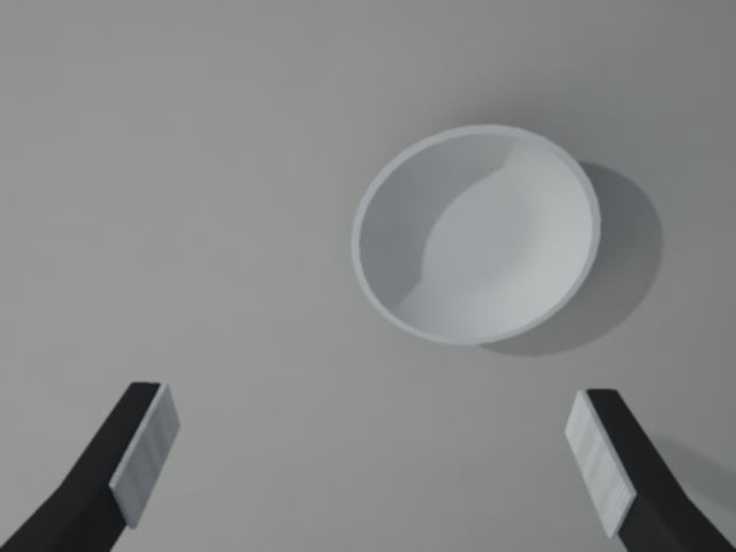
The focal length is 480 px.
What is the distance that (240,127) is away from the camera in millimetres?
185

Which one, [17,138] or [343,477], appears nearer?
[17,138]

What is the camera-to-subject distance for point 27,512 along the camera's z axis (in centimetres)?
32.4

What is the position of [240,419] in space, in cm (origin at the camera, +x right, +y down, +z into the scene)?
(-7.1, 8.0, 26.9)

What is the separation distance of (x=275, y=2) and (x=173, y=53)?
4.2 cm

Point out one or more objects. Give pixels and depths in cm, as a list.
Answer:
- bowl (475, 235): 20.0 cm

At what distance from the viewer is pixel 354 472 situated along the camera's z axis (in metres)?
0.288

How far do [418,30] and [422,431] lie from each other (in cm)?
19.9

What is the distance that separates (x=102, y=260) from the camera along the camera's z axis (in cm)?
21.9

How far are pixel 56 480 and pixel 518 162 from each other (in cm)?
32.8

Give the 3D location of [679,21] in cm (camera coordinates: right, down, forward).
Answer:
(10.4, -8.5, 16.1)

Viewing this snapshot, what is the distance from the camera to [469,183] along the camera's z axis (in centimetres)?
18.9

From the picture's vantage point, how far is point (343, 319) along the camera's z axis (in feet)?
0.755

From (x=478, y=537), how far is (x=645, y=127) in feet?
0.876

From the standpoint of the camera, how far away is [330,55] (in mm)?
171

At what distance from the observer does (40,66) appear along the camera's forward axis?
0.177 metres

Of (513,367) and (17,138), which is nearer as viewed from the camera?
(17,138)

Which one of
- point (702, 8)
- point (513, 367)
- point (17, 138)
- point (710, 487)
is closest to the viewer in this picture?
point (702, 8)
